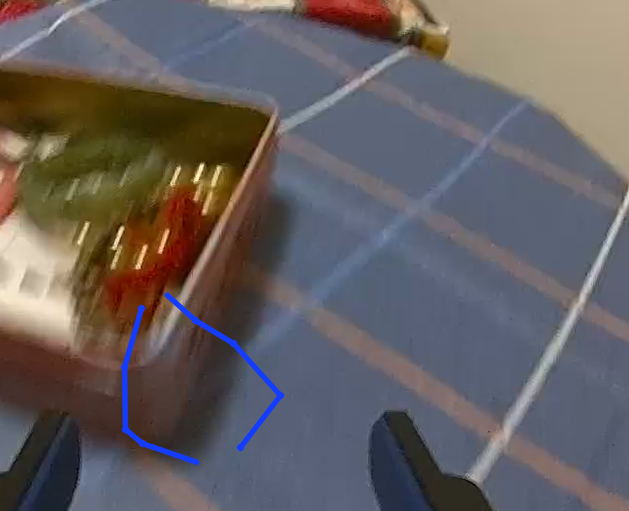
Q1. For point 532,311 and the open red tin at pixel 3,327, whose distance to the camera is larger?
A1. point 532,311

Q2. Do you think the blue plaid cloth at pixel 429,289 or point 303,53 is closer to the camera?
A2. the blue plaid cloth at pixel 429,289

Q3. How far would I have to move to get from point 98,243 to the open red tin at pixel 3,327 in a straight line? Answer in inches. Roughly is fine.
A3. about 3 in

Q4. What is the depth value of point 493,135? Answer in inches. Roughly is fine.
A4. about 14 in

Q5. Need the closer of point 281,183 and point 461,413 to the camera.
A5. point 461,413

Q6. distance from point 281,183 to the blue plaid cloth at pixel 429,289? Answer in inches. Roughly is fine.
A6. about 4 in

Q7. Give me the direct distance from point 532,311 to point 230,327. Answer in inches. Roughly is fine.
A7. about 5 in

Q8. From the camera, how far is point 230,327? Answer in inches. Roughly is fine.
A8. about 9 in

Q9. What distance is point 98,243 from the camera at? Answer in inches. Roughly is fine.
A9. about 9 in

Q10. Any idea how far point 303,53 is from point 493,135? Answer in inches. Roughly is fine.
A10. about 5 in

